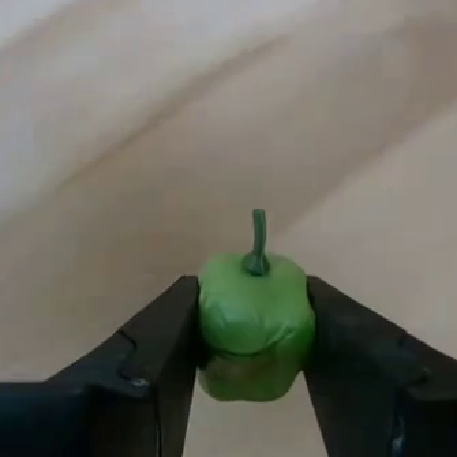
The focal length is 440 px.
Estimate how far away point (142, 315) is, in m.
0.080
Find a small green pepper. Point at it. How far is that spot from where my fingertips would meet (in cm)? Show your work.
Where the fingertips would meet: pixel (252, 296), depth ~ 11.0 cm
Small green pepper: pixel (257, 325), depth ~ 8.5 cm
Forward = object depth - fingertip depth = 8.5 - 11.0 = -2.5 cm
Right of the fingertips ~ -0.1 cm
Down from the fingertips ~ 0.1 cm
Straight-line distance = sqrt(forward**2 + right**2 + down**2) = sqrt((-2.5)**2 + (-0.1)**2 + 0.1**2) = 2.5 cm
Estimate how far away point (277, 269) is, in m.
0.098
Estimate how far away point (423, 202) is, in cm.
14.0
